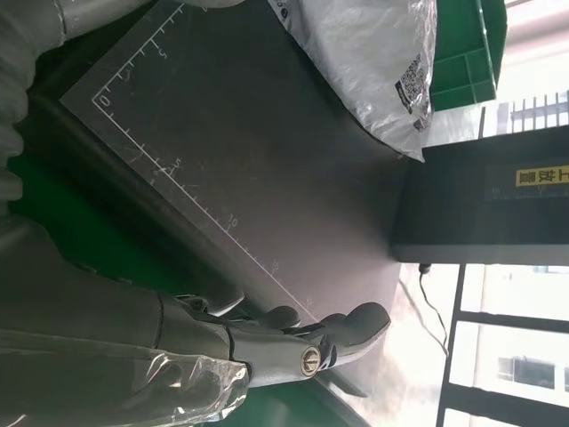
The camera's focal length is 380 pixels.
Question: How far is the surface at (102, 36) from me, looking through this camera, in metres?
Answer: 0.184 metres

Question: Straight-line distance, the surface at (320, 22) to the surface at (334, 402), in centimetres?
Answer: 35.7 centimetres

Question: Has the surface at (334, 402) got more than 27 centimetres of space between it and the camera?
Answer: yes

